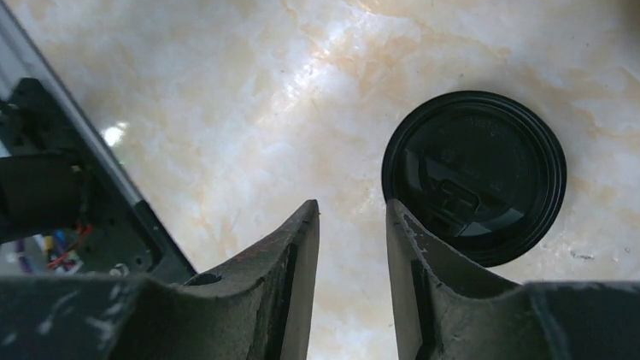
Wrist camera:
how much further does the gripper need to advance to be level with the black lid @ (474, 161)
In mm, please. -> 49 mm
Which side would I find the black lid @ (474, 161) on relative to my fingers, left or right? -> right
